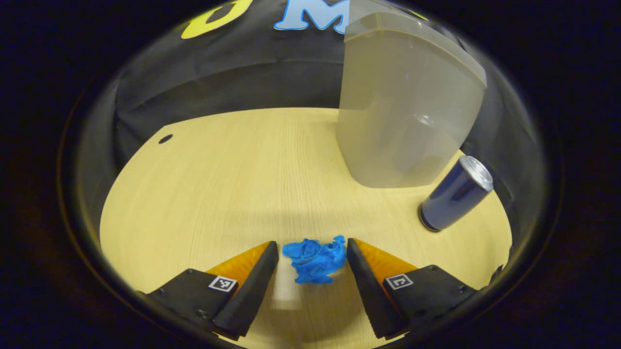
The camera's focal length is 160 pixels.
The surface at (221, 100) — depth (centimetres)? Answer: Around 44.5 cm
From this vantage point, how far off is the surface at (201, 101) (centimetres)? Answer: Around 42.0 cm
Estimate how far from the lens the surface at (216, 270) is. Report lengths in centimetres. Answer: Around 7.3 cm
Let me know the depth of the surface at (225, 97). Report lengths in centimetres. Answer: Around 44.3 cm
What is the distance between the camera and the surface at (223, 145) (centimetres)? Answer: Around 27.8 cm
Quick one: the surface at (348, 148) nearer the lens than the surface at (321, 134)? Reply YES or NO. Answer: YES
